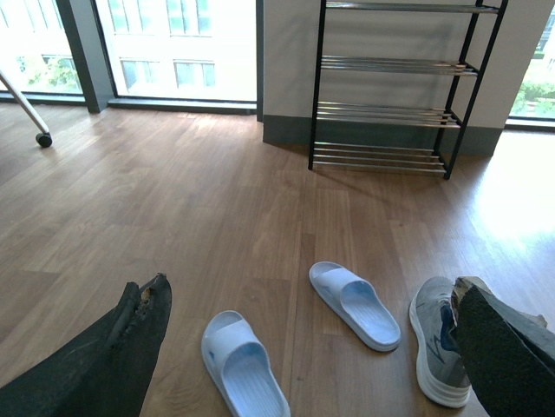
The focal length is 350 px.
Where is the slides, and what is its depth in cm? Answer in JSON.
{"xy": [244, 366], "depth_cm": 57.8}
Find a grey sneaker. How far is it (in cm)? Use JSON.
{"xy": [434, 343], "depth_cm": 59.6}
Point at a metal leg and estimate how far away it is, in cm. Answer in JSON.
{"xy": [42, 138], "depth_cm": 143.7}
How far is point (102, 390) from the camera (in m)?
0.068
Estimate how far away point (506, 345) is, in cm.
7.7
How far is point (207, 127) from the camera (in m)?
1.669
